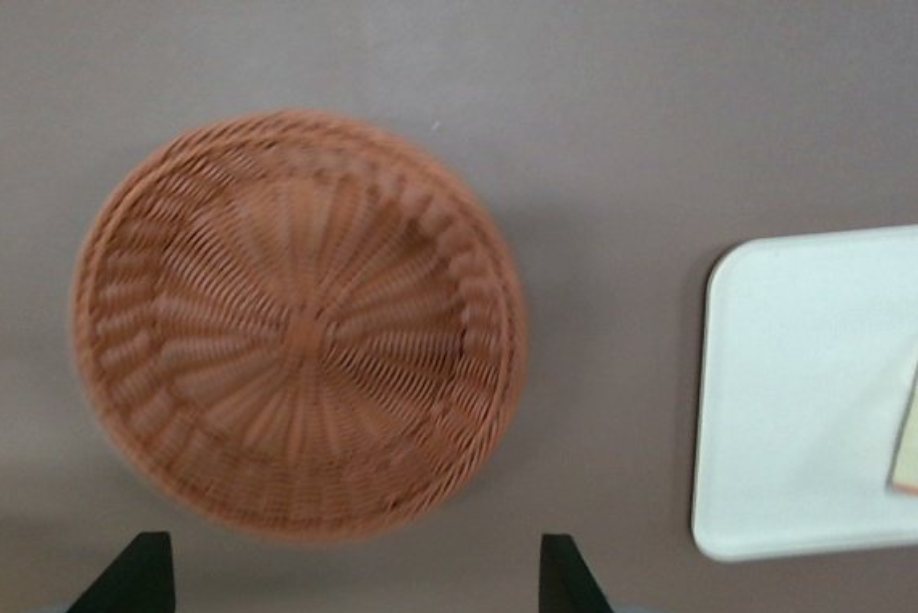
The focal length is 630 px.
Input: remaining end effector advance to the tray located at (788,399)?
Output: About 31.2 cm
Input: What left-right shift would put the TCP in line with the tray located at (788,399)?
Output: 30.9 cm to the right
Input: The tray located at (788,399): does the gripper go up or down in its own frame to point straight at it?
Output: Down
